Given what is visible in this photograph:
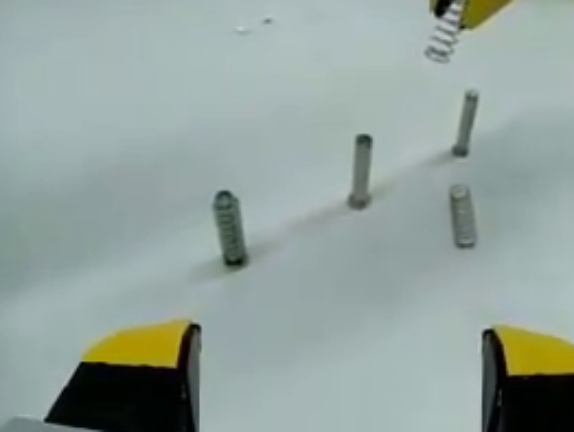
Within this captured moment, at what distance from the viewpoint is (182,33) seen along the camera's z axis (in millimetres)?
571

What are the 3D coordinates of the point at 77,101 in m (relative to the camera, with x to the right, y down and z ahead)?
(-0.230, -0.112, 0.457)

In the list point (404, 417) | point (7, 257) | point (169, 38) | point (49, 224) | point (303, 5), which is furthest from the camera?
point (303, 5)

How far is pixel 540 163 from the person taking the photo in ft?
1.167

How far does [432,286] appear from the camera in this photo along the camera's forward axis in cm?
28.2

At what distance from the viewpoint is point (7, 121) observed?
43.7 cm

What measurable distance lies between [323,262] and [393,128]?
0.164m

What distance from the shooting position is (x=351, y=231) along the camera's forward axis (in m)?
0.319

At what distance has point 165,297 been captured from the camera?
286 millimetres

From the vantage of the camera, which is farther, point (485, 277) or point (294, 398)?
point (485, 277)

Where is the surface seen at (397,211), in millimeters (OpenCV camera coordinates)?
(79, -2, 329)

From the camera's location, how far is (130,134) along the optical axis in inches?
16.13

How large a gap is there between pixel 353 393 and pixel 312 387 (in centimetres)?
2.2

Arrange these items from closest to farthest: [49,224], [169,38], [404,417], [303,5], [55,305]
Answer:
[404,417], [55,305], [49,224], [169,38], [303,5]

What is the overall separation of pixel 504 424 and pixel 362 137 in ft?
0.806

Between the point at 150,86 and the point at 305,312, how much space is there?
319 millimetres

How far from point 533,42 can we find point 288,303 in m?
0.499

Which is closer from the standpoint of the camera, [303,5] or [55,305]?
[55,305]

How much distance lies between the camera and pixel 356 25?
1.873 ft

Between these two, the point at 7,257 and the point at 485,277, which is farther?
the point at 7,257

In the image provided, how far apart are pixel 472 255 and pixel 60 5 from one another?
2.564 ft

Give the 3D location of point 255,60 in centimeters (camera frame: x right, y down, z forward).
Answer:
(-3.9, -17.5, 50.4)

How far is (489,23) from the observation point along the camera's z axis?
0.578 metres
